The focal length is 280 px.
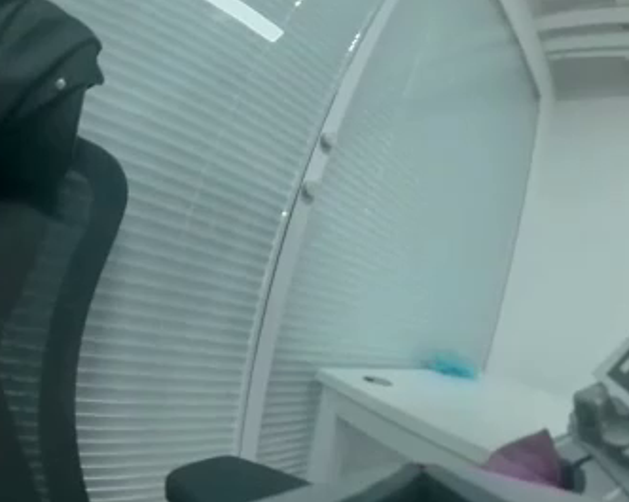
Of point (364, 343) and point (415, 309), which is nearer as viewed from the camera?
point (364, 343)

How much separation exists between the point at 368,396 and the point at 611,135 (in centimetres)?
193.7

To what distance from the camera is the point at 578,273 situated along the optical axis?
3.118 feet

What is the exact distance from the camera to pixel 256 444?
0.477 meters

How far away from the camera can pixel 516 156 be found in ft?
3.752

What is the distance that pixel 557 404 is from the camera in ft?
1.764

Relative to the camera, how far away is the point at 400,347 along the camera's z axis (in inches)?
29.26

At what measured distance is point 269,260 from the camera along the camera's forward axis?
1.800 feet

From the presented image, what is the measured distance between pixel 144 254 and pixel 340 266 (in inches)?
14.55

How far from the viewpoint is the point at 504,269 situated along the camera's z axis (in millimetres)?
1120

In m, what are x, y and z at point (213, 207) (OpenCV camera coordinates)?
(-0.168, -0.074, 0.500)

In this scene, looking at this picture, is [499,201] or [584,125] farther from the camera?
[584,125]

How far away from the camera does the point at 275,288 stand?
21.01 inches

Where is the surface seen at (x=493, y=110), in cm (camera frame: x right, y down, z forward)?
(67.3, -61.8, 101.0)

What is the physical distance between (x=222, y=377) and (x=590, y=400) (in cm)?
52.8

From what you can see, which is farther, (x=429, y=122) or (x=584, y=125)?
(x=584, y=125)

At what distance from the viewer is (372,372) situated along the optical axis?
610 mm

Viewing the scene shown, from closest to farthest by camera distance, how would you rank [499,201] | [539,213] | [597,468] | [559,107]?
1. [597,468]
2. [499,201]
3. [539,213]
4. [559,107]

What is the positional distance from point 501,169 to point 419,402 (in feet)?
3.535

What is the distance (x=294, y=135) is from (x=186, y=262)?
12.00 inches

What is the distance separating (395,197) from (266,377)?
522 mm

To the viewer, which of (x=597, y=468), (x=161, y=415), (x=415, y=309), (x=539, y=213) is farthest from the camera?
(x=539, y=213)

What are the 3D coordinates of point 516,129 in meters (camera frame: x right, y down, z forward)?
(0.893, -0.639, 1.141)
